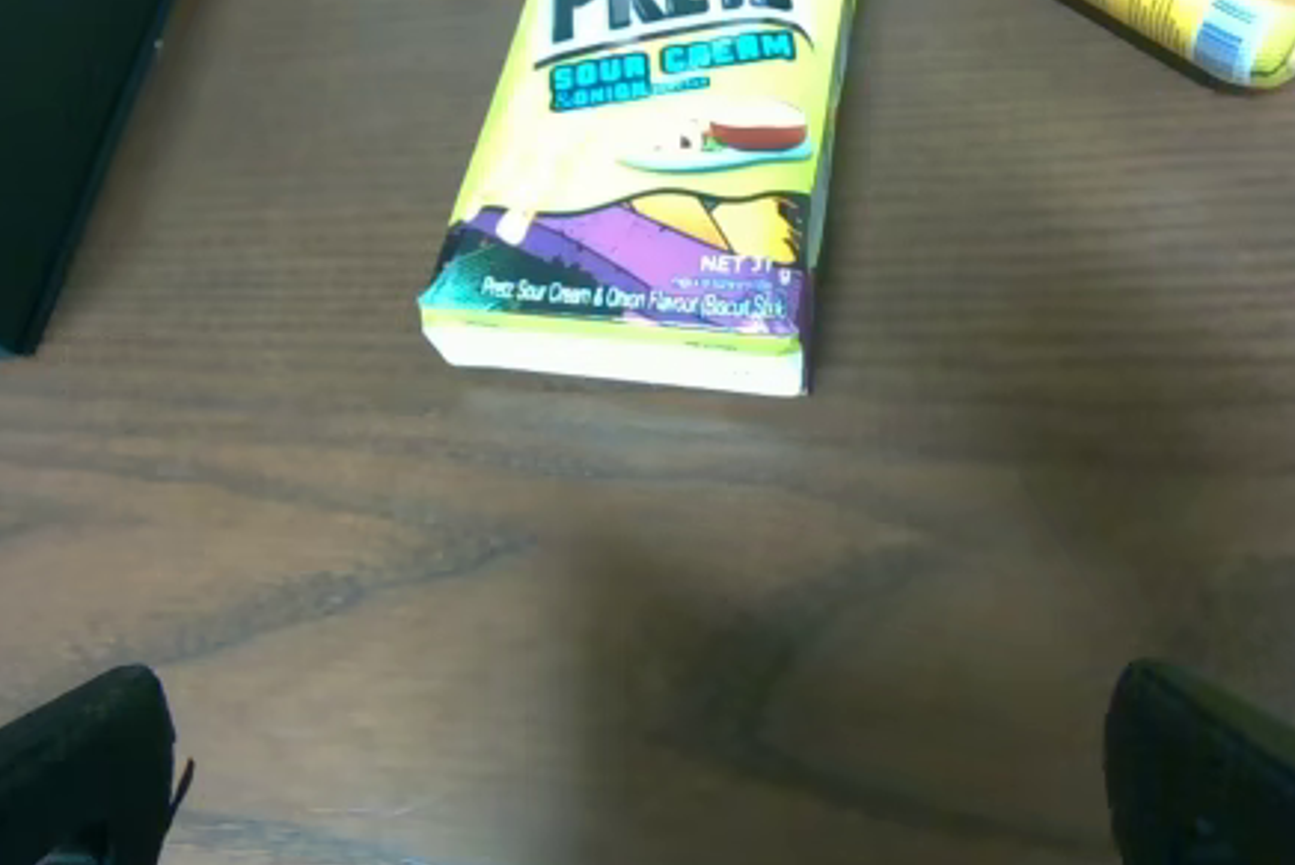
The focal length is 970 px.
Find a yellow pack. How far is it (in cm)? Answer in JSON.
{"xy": [637, 227], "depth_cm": 18.9}
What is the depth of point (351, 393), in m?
0.214
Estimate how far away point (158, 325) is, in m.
0.231
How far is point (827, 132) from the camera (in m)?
0.200
